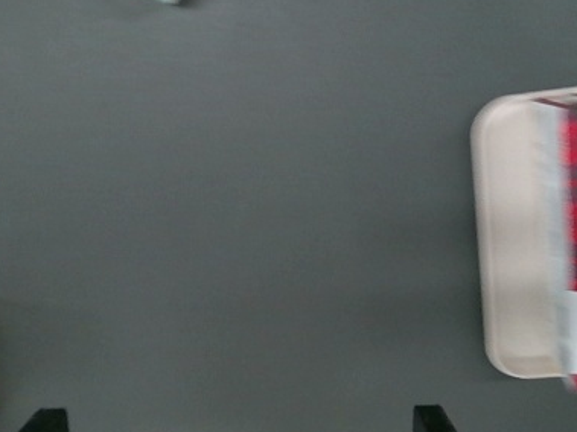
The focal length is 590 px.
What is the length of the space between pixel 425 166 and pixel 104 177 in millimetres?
302

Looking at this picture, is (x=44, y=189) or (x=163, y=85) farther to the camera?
(x=44, y=189)

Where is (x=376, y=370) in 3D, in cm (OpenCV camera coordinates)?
(8.6, 15.2, 57.9)

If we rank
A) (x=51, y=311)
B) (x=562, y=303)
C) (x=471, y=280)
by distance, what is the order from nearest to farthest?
(x=562, y=303)
(x=471, y=280)
(x=51, y=311)

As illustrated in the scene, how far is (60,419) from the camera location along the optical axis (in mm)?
144

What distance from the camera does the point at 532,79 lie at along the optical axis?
505 millimetres

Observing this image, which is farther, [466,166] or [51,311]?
[51,311]

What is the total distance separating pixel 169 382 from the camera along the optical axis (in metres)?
0.609

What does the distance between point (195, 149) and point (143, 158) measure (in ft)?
0.169

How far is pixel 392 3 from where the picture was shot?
0.504 metres

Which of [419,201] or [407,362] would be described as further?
[407,362]

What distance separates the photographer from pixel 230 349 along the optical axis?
0.592 metres

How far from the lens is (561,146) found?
44.7 cm

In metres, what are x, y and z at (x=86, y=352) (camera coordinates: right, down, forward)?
(-0.212, 0.143, 0.612)

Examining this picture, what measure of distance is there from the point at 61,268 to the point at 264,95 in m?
0.271

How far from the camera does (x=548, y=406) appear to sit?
569 mm

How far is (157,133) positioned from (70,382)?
0.941 ft

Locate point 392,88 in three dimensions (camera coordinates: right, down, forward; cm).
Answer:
(9.0, -11.1, 51.9)

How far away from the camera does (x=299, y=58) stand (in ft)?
1.714

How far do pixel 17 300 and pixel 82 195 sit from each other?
0.459 ft

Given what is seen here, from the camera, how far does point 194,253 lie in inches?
22.59

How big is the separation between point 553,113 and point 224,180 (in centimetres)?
28.6

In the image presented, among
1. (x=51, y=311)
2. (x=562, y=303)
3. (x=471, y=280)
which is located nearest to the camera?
(x=562, y=303)
